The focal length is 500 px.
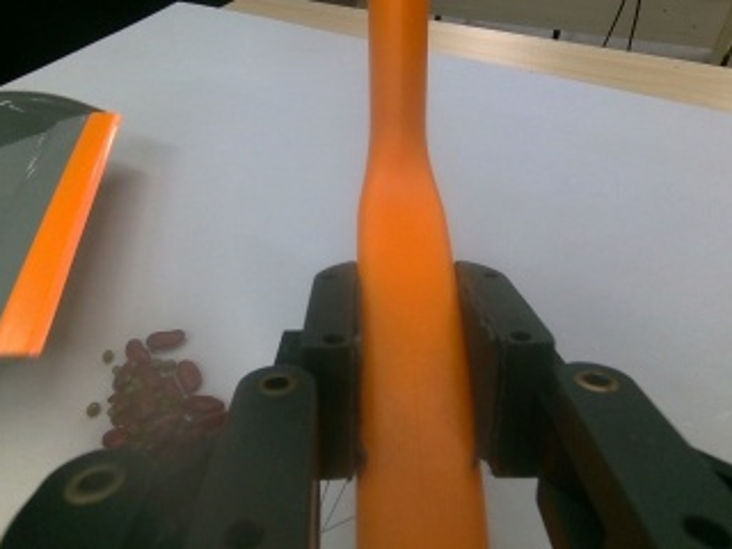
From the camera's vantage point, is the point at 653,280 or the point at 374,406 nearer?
the point at 374,406

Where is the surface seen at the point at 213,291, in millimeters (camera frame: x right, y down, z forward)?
(-70, 8, 228)

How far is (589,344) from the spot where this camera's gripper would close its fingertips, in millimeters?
111

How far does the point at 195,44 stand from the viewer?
43.5 centimetres

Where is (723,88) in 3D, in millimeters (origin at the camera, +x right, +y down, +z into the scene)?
(243, -127, 338)

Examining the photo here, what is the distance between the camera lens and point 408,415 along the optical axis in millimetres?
83

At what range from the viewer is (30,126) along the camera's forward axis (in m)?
0.308

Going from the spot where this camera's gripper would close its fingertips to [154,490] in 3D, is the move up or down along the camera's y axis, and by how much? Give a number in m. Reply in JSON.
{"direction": "down", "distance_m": 0.017}

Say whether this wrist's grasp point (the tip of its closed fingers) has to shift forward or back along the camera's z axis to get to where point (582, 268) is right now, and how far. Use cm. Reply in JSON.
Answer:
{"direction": "forward", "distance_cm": 10.2}

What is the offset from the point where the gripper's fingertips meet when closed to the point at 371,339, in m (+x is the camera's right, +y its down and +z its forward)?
(-0.006, 0.004, -0.020)

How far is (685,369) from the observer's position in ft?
0.585

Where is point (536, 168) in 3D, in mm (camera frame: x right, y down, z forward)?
(91, -57, 266)

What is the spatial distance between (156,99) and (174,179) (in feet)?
0.383

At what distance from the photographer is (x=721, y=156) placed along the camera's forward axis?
0.842 ft

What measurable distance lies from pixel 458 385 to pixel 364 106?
27.6 centimetres

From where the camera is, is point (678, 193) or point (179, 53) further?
point (179, 53)

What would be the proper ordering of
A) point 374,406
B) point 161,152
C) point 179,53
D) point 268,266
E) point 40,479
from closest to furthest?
point 374,406
point 40,479
point 268,266
point 161,152
point 179,53

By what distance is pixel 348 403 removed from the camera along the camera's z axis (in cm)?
7.9

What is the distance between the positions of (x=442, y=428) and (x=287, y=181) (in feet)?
0.727

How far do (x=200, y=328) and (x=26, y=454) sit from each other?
0.077m

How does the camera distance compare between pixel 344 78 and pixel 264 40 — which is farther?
pixel 264 40

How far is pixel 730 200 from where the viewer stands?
234mm

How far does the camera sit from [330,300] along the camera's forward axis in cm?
9.4

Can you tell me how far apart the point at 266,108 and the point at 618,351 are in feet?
0.878

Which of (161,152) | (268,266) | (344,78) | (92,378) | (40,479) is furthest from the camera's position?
(344,78)

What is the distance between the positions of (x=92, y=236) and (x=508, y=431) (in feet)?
0.844

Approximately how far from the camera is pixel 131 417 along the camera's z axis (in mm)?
186
